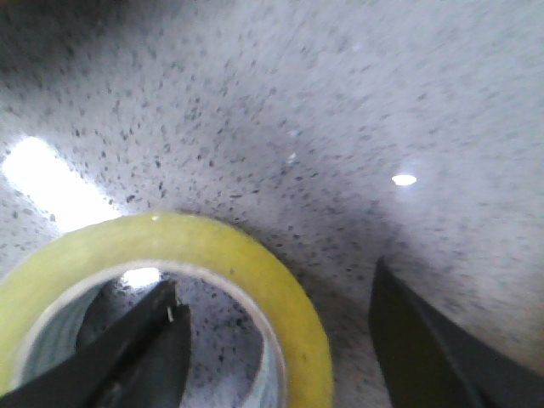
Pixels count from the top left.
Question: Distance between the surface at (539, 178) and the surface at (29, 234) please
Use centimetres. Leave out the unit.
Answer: 22.5

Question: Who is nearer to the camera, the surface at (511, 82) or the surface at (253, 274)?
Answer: surface at (253, 274)

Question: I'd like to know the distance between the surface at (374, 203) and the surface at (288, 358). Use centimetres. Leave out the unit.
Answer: 8.3

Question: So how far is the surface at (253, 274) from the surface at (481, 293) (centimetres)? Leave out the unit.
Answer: 11.9

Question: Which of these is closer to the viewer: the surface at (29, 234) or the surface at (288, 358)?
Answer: surface at (288, 358)

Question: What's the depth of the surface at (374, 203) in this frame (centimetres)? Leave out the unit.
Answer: 18.7

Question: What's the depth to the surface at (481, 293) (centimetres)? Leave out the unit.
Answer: 19.2

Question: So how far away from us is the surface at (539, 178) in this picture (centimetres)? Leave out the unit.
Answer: 19.7

